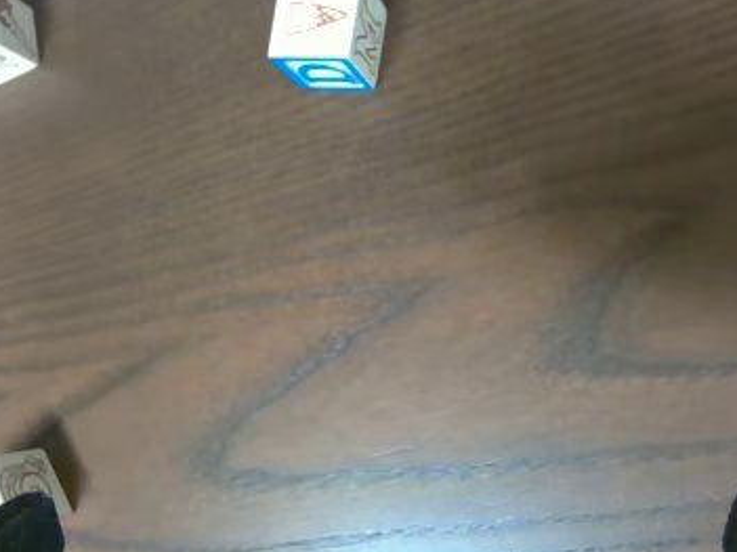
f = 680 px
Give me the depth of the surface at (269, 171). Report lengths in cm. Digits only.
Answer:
25.9
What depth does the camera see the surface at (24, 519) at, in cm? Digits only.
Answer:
8.6
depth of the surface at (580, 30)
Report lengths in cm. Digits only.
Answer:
22.6
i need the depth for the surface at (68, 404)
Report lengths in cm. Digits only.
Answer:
27.9
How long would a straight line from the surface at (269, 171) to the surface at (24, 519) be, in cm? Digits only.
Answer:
18.7
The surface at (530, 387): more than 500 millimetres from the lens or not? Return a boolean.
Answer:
false
